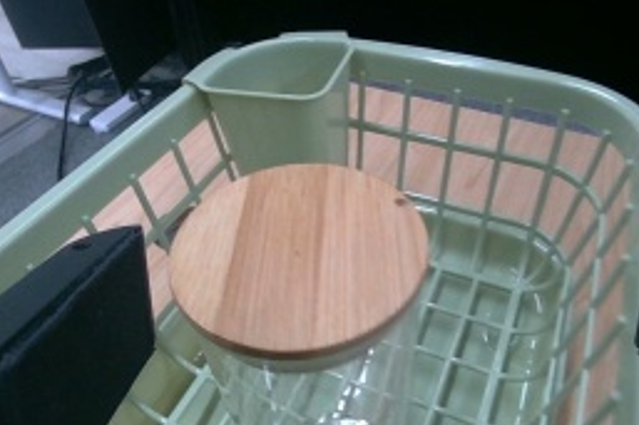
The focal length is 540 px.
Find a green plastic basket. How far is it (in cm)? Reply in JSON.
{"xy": [515, 70], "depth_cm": 27.8}
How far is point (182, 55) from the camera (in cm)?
167.6
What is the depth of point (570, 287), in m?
0.284
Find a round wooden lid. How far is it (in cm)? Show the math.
Pixel: (302, 259)
Edges: (170, 260), (428, 260)
Apparent size = 428 - 170 = 258 px
Actual size: about 6.6 cm
Distance = focal length * actual size / apparent size = 540 * 6.6 / 258 = 13.8 cm
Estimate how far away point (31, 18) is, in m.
1.766
